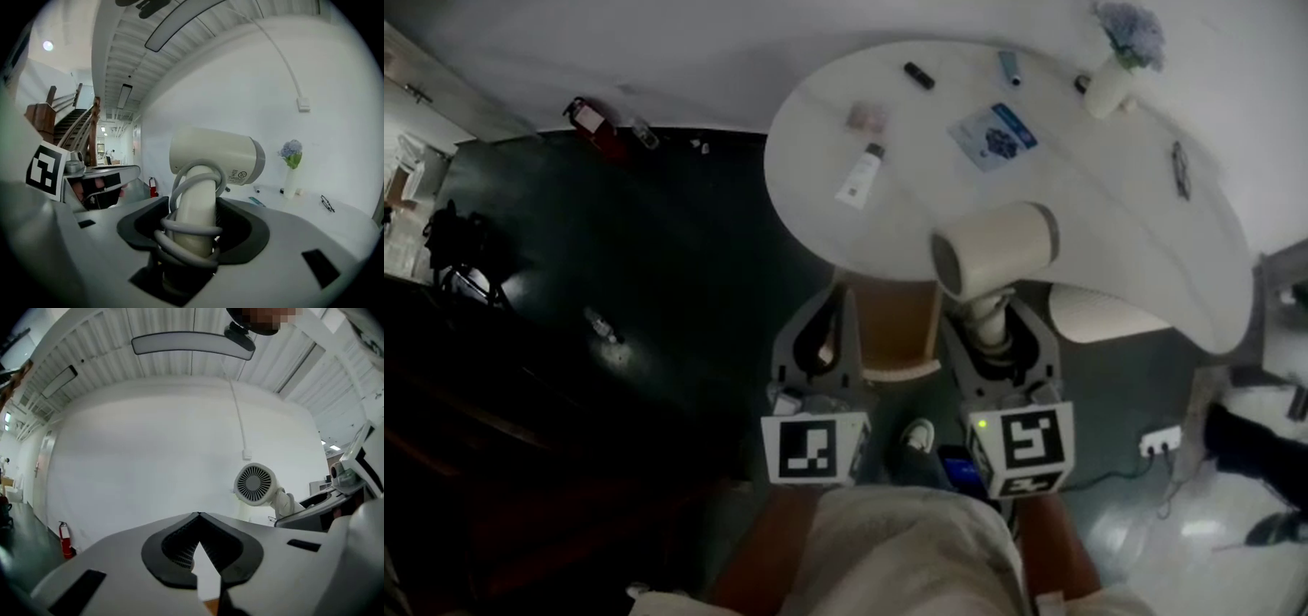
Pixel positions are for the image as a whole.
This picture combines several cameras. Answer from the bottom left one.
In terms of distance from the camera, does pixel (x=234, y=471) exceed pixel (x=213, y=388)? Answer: No.
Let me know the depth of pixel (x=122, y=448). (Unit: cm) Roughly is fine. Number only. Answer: 89
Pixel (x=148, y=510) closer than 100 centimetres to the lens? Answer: Yes.
